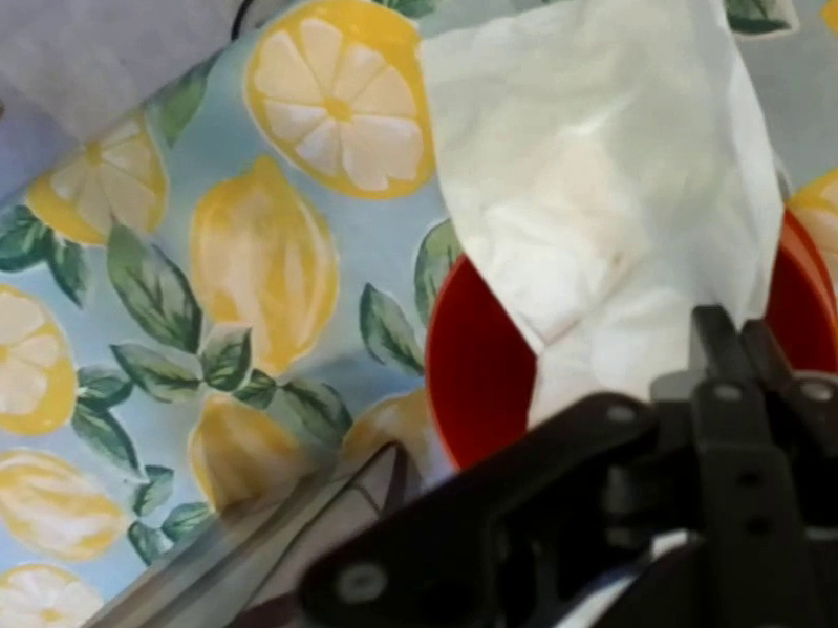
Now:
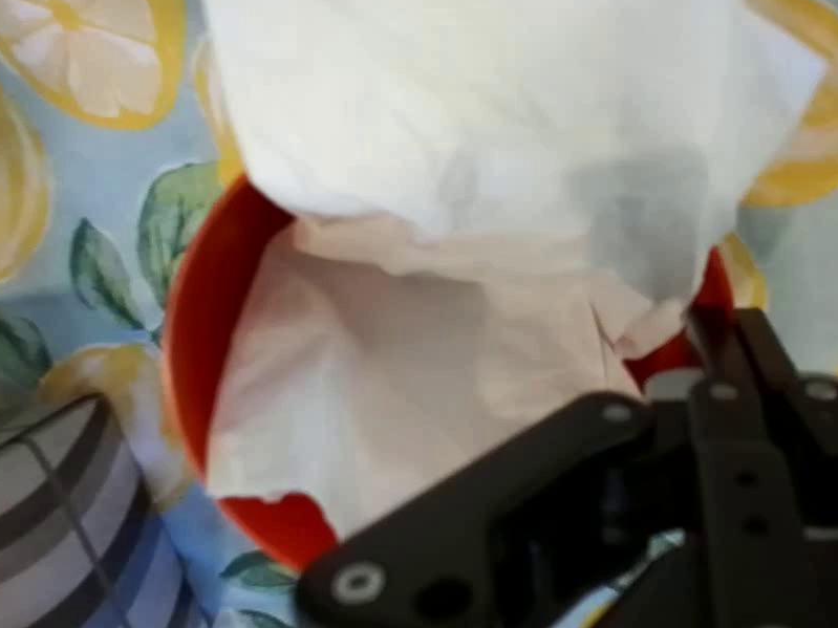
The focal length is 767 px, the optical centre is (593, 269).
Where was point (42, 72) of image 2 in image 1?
[321, 163]
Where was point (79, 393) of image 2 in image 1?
[379, 443]
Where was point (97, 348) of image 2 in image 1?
[389, 399]
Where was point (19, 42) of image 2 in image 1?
[300, 142]
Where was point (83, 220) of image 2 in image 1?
[367, 285]
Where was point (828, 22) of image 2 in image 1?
out of view
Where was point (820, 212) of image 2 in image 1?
out of view
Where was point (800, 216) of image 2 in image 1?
out of view
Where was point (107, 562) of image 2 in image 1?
hidden
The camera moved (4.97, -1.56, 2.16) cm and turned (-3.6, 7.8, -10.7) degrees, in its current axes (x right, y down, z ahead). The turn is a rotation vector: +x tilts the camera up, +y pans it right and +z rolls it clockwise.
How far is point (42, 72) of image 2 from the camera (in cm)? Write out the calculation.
Match in image 1: (321, 163)
Lens distortion: small
Without the rotation = (321, 163) rotated by (3.6, -7.8, 10.7) degrees = (224, 43)
Parallax in x = 224 − 42 = 182 px
Pixels from centre = 224 − 593 = -369 px
Depth = (focal length × move right − pixels from centre × move ahead) ÷ parallax = (767 × 4.97 − (-369) × 2.16) ÷ 182 = (3811.99 − (-797.04)) ÷ 182 = 4609.03 ÷ 182 = 25.3 cm
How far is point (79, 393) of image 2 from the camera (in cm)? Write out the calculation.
Match in image 1: (379, 443)
Lens distortion: small
Without the rotation = (379, 443) rotated by (3.6, -7.8, 10.7) degrees = (239, 347)
Parallax in x = 239 − 79 = 160 px
Pixels from centre = 239 − 593 = -354 px
Depth = (focal length × move right − pixels from centre × move ahead) ÷ parallax = (767 × 4.97 − (-354) × 2.16) ÷ 160 = (3811.99 − (-764.64)) ÷ 160 = 4576.63 ÷ 160 = 28.6 cm
